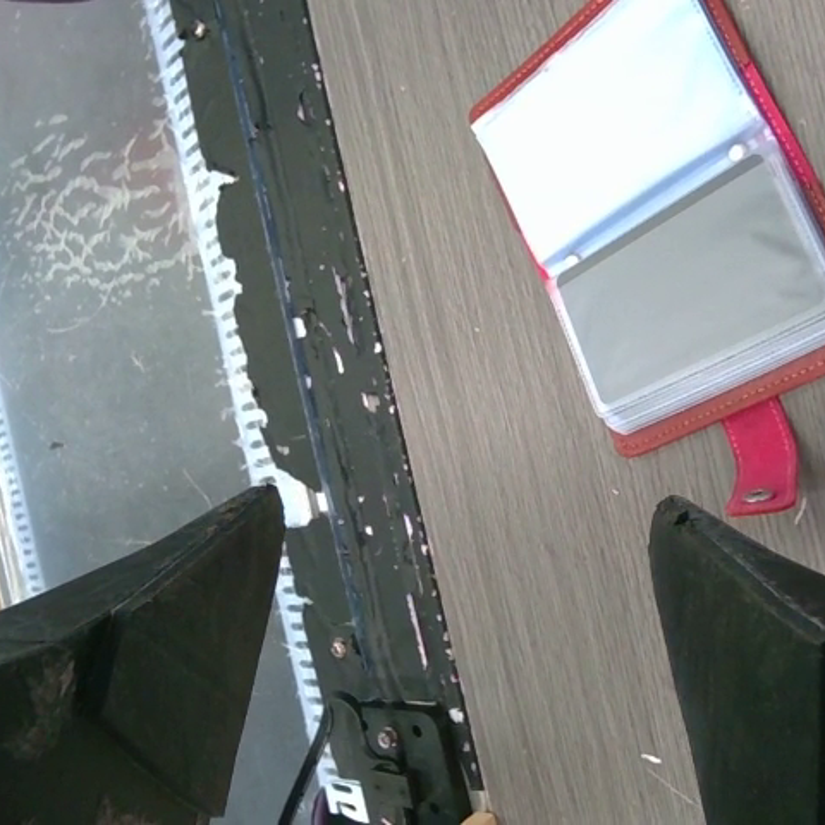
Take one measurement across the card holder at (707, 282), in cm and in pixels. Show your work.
Actual span ≈ 9.9 cm
Edge pixels: (538, 266), (799, 148)
Span in the image = √((799 - 538)² + (266 - 148)²) = 286 px
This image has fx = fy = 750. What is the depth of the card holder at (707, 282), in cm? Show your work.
Depth = focal length · actual span / span in the image = 750 · 9.9 / 286 = 26.0 cm
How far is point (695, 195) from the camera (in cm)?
25.0
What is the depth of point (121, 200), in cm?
48.5
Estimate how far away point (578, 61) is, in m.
0.269
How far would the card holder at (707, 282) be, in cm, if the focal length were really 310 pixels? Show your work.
Depth = focal length · actual span / span in the image = 310 · 9.9 / 286 = 10.7 cm
